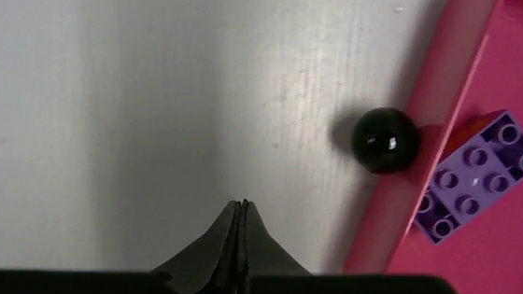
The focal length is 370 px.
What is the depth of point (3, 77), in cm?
17.6
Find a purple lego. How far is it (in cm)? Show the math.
Position in the image: (498, 156)
Opposite edges: (451, 154), (492, 204)
Size in pixels = √((492 - 451)² + (204 - 154)²) = 65 px
Physical size ≈ 3.1 cm
Distance = focal length · physical size / size in pixels = 370 · 3.1 / 65 = 17.6 cm
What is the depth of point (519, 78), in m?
0.178
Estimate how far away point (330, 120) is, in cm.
18.6
